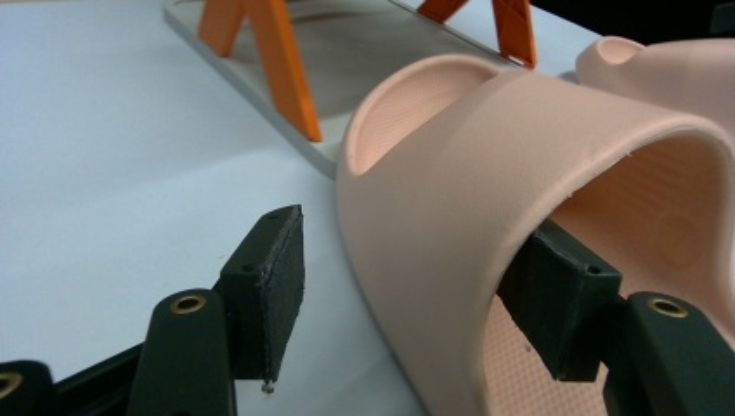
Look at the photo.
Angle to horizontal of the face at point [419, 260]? 74 degrees.
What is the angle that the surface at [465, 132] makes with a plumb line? 49 degrees.
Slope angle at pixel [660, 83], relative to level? 72 degrees.
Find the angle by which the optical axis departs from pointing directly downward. 46 degrees.
